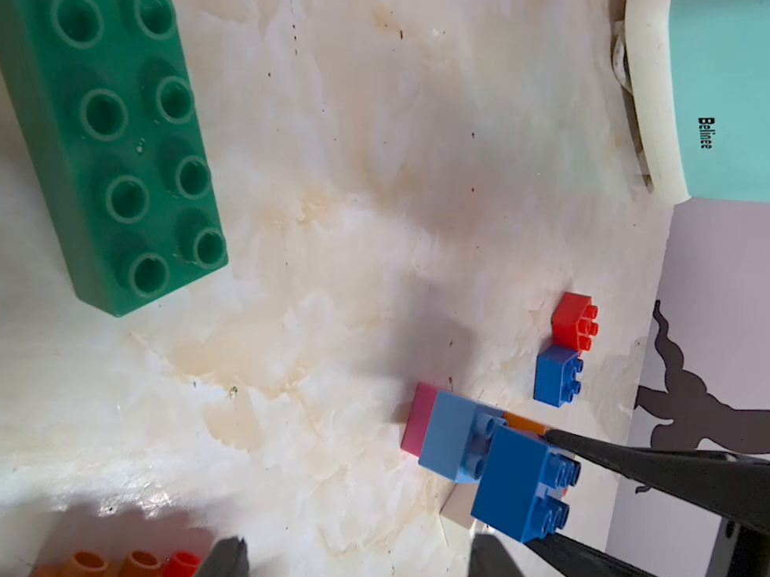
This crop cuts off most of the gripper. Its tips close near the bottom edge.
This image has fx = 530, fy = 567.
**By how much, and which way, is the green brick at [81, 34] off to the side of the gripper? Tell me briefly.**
Estimate: 5.0 centimeters left.

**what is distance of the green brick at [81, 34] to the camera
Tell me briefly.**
About 9.9 centimeters.

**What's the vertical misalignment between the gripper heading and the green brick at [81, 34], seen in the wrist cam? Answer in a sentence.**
I'd say 8.1 centimeters up.

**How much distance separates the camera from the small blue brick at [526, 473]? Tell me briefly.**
Close to 18.2 centimeters.

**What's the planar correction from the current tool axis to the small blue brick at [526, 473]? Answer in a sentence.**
Shift 6.1 centimeters right and 5.2 centimeters down.

